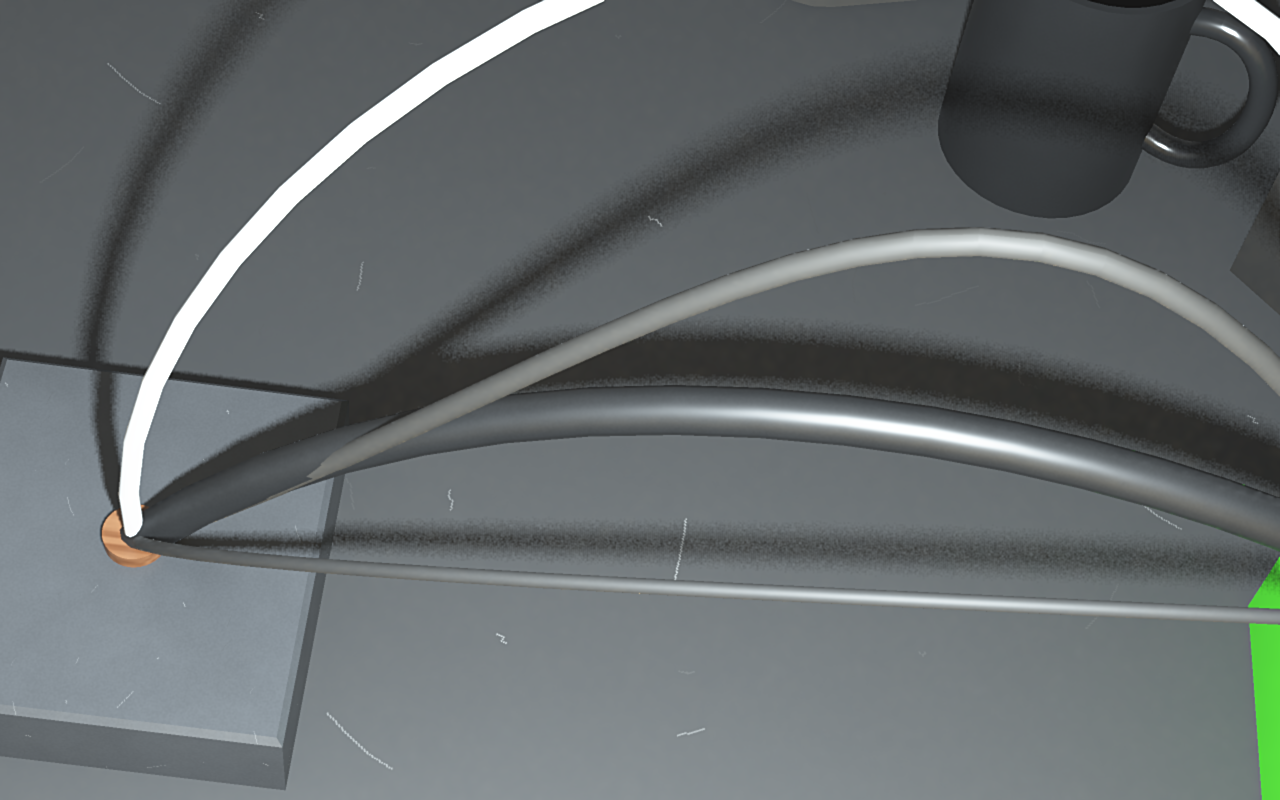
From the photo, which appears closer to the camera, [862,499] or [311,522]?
[311,522]

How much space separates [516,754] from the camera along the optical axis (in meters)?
0.71

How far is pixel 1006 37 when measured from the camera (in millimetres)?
797

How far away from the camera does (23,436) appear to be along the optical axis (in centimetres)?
72.0

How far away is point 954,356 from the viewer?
2.669ft

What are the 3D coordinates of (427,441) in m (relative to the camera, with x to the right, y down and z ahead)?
(-0.058, 0.011, 0.634)

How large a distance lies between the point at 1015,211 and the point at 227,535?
321 millimetres

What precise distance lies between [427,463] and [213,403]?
0.249ft

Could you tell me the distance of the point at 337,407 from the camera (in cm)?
73.7

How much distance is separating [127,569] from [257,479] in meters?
0.06

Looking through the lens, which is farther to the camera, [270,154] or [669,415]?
[270,154]

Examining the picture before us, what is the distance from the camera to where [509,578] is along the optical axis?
0.58m

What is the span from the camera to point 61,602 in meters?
0.69

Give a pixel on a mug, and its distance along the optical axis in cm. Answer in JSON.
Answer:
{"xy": [1084, 98], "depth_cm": 79.8}

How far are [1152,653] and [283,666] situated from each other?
0.28 m

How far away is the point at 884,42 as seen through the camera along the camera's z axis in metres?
0.90

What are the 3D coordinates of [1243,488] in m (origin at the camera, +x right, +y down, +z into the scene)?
(0.157, 0.023, 0.602)

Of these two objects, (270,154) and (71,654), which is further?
(270,154)
